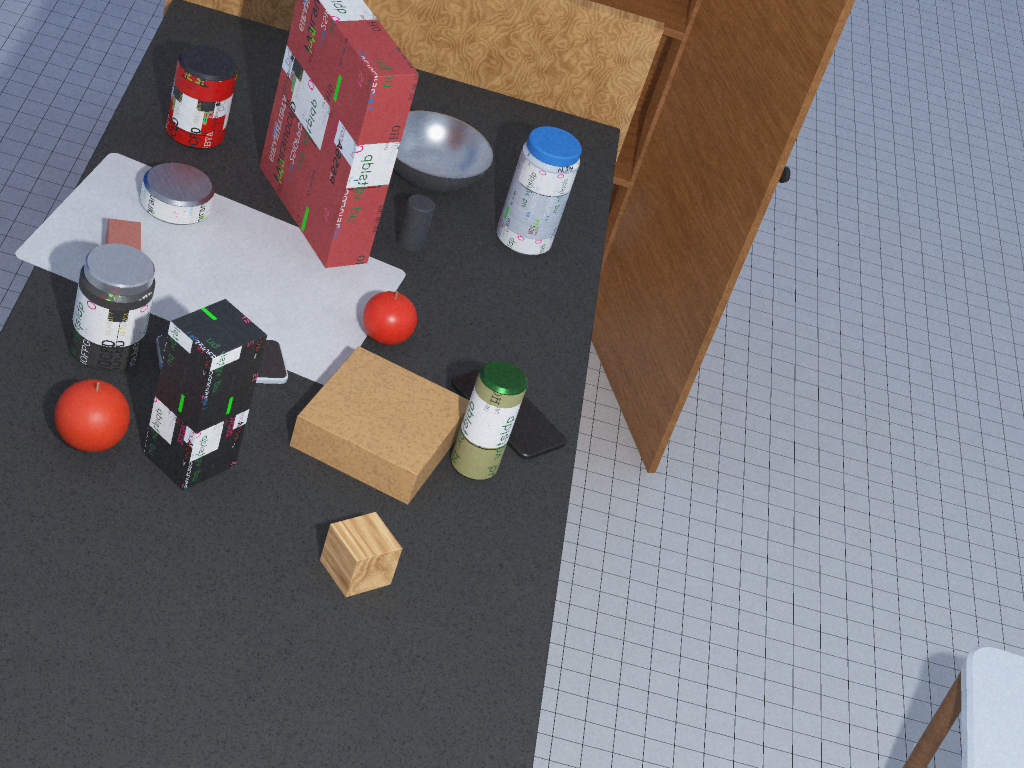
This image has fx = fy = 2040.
Query: From this vantage point, how far off is the block located at <360, 554> in m? No need to be exact. Format: JSON
Result: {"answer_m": 2.0}
Query: closest to cam between the point at <114, 246> and the bowl located at <441, 152>? Format: JSON
Result: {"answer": "point at <114, 246>"}
Query: What is the true 3D distance from the block located at <360, 554> to the bowl located at <441, 152> in m? No need to be exact. Format: JSON
Result: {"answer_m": 0.8}
Query: distance camera the can located at <177, 193>
Answer in m. No need to be exact. Format: JSON
Result: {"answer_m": 2.4}
Query: From where this photo was taken, how far away is the point at <354, 195> in m? No need to be exact. Format: JSON
Result: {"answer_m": 2.4}
Query: Depth-wise, which is further back, the point at <184, 299> or the point at <646, 147>? Format: JSON
Result: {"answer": "point at <646, 147>"}
Query: Tell me how far it is between the can located at <177, 193> and the point at <646, 147>. Answer in m. No need to be exact. Format: JSON
Result: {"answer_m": 1.3}
Query: So how far away from us is the point at <197, 287> in this picture in m? No need to be exact. Format: JSON
Result: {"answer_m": 2.3}
